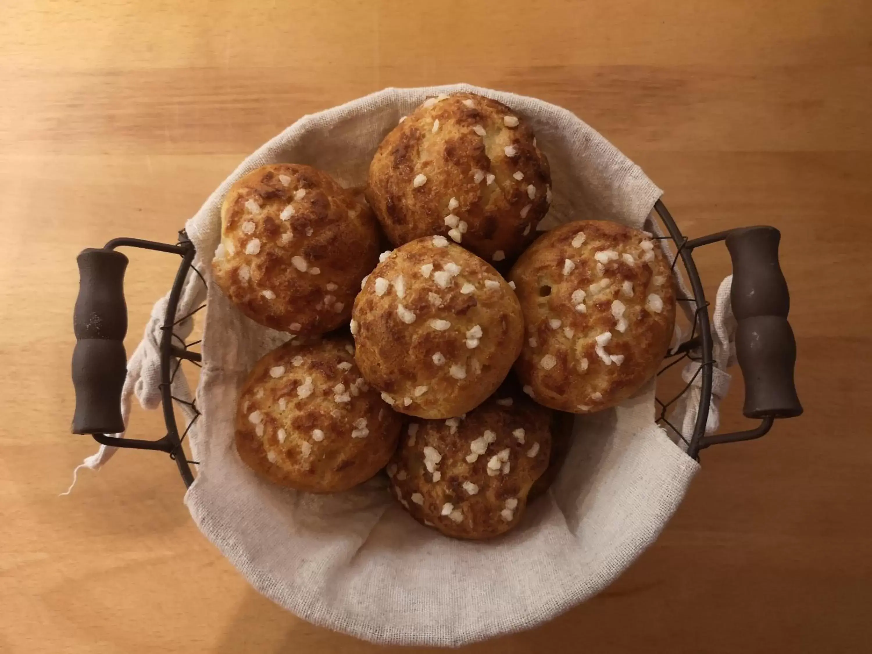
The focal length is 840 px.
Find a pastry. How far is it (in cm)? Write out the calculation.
Position in the image: (593, 315)
Edge pixels: (574, 412), (610, 222)
Size in pixels = √((610 - 574)² + (412 - 222)²) = 193 px
Actual size ≈ 8.4 cm
Distance = focal length × actual size / size in pixels = 840 × 8.4 / 193 = 36.6 cm
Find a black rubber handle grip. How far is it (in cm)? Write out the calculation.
Position in the image: (763, 324)
Edge pixels: (751, 227), (773, 417)
Size in pixels = √((773 - 751)² + (417 - 227)²) = 191 px
Actual size ≈ 7.5 cm
Distance = focal length × actual size / size in pixels = 840 × 7.5 / 191 = 33.0 cm
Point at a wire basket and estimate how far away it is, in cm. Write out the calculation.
Position in the image: (747, 310)
Edge pixels: (78, 352), (789, 331)
Size in pixels = √((789 - 78)² + (352 - 331)²) = 711 px
Actual size ≈ 28.0 cm
Distance = focal length × actual size / size in pixels = 840 × 28.0 / 711 = 33.1 cm
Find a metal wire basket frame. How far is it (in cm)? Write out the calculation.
Position in the image: (682, 351)
Edge pixels: (164, 362), (708, 346)
Size in pixels = √((708 - 164)² + (362 - 346)²) = 544 px
Actual size ≈ 23.2 cm
Distance = focal length × actual size / size in pixels = 840 × 23.2 / 544 = 35.8 cm
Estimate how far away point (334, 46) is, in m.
0.474
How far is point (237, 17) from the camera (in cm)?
48.0
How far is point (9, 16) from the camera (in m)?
0.487
